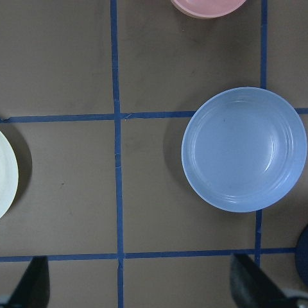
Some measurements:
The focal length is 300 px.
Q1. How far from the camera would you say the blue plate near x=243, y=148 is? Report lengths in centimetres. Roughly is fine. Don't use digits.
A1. Forty-nine centimetres

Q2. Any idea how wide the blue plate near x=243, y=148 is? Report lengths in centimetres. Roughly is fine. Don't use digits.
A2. Twenty centimetres

